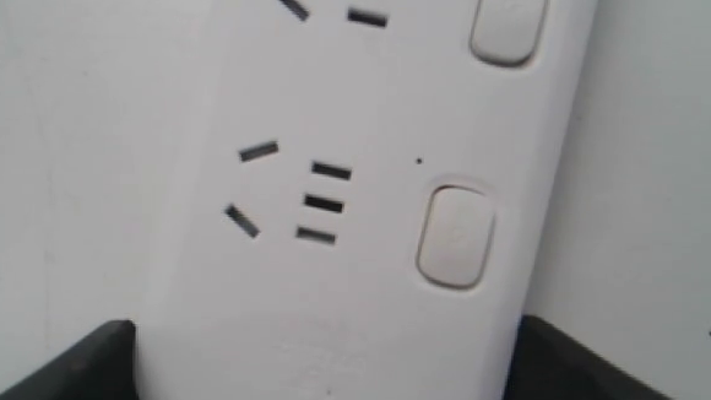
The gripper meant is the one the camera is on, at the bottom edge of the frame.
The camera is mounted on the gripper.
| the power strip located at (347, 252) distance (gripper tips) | 1.2 inches |
